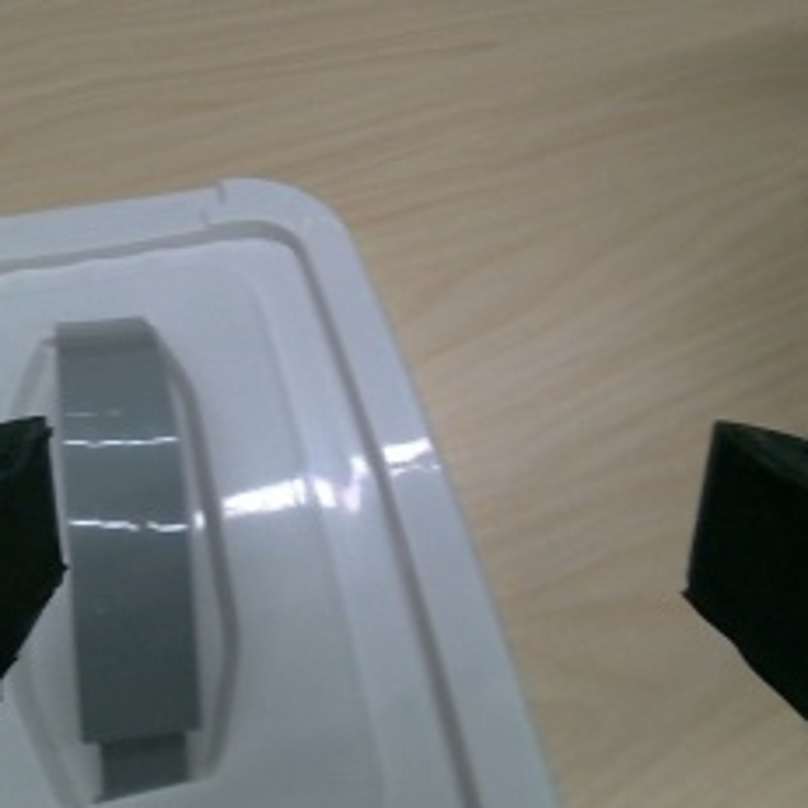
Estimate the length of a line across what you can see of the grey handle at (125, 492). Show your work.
Actual size ≈ 10.8 cm
Endpoints: (111, 324), (151, 787)
Apparent size = √((151 - 111)² + (787 - 324)²) = 465 px
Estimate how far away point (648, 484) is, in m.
0.21
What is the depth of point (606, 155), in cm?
28.9
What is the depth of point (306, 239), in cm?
24.6
